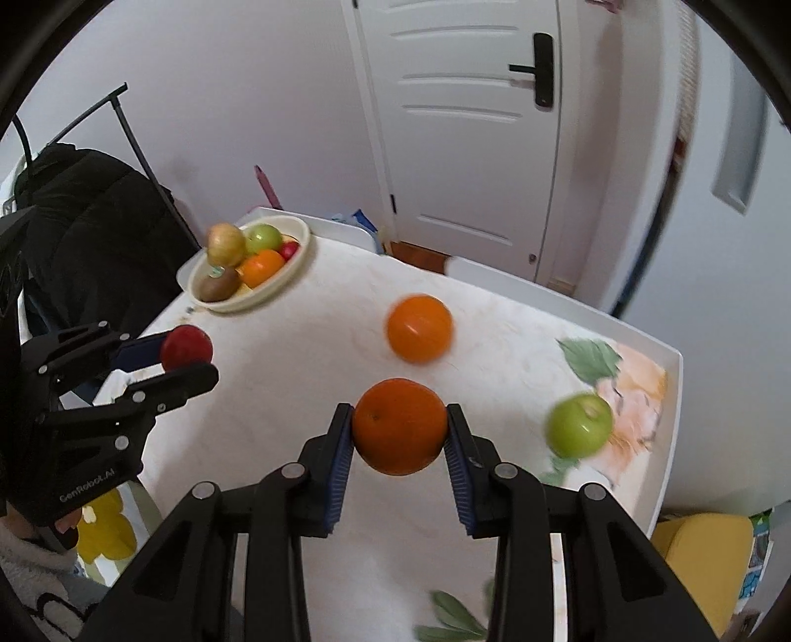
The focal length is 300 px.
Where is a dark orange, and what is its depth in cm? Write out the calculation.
Position in the image: (399, 422)
Endpoints: (352, 426), (447, 426)
Size in the image = 447 - 352 = 95 px
Real size: about 3.2 cm
Depth = focal length * real size / size in the image = 300 * 3.2 / 95 = 10.1 cm
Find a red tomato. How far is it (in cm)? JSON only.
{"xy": [188, 344], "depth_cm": 12.7}
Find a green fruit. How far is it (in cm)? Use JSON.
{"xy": [581, 422], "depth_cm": 17.2}
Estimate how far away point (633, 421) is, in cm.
19.7
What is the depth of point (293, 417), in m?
0.252
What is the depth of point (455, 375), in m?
0.257
